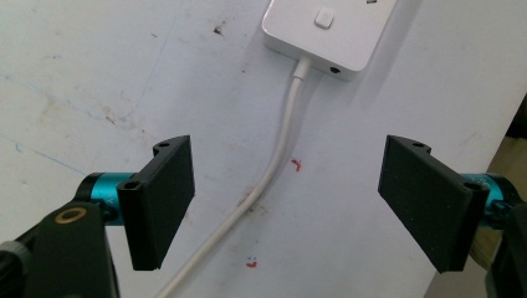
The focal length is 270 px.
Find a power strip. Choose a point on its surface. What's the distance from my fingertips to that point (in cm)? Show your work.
Where the fingertips would meet: at (286, 166), depth ~ 11.4 cm
Power strip: at (328, 30), depth ~ 20.2 cm
Ahead = object depth - fingertip depth = 20.2 - 11.4 = 8.8 cm
Right of the fingertips ~ 3.9 cm
Down from the fingertips ~ -9.7 cm
Straight-line distance = sqrt(ahead**2 + right**2 + down**2) = sqrt(8.8**2 + 3.9**2 + (-9.7)**2) = 13.7 cm
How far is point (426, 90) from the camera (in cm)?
22.5
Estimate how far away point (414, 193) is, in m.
0.090
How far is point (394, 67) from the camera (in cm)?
22.7
